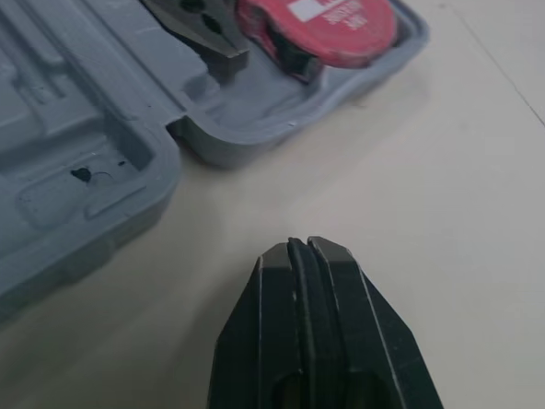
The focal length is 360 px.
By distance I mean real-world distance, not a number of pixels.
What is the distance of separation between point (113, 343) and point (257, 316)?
0.054 meters

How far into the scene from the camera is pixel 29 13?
0.116 m

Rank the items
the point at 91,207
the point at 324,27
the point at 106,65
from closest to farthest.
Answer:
1. the point at 91,207
2. the point at 106,65
3. the point at 324,27

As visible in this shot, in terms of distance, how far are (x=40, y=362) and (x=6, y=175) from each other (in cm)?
4.8

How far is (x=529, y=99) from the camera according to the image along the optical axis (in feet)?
0.675

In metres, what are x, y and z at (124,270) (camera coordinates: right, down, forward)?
(-0.043, 0.019, 0.106)

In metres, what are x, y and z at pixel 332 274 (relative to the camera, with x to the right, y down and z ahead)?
(0.012, 0.014, 0.071)

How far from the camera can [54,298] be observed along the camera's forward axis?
99mm

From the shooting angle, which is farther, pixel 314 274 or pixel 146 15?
pixel 146 15

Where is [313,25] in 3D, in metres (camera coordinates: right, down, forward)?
(0.015, -0.067, 0.137)

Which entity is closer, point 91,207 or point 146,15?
point 91,207

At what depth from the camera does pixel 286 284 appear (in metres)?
0.070

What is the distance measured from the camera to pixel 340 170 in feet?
0.457

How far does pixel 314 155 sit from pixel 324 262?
2.82 inches

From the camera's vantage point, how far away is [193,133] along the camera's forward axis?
0.114m

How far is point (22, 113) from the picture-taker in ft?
0.327

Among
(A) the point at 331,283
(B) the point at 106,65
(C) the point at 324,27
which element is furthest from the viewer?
(C) the point at 324,27

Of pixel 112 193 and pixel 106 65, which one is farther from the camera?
pixel 106 65

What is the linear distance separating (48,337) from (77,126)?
0.058 m

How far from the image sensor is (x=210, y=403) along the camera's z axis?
0.054m

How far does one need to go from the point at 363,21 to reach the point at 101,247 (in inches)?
4.99

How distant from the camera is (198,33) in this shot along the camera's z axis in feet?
0.426

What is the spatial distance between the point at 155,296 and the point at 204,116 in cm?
5.6
